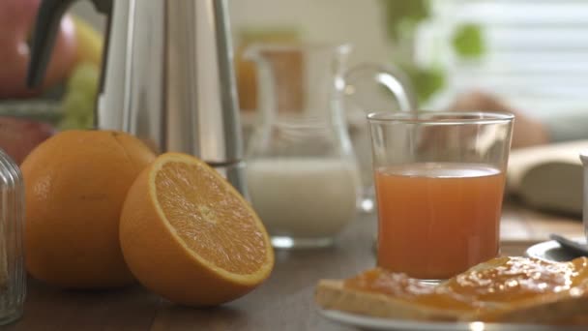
A gripper closing on the halved orange at <191, 234> needs an opening of about 7.9 centimetres.
Width-wise, the glass of orange juice at <439, 189> comes in at 8.4 centimetres.
The longest visible dimension of the whole orange at <79, 206> is 8.2 centimetres.
Side to side, the width of the glass pitcher is about 10.4 centimetres.
Between the glass of orange juice at <439, 189> and the glass pitcher, the nearer to the camera turns out to be the glass of orange juice.
The whole orange at <79, 206> appears at a camera distance of 70.2 centimetres.
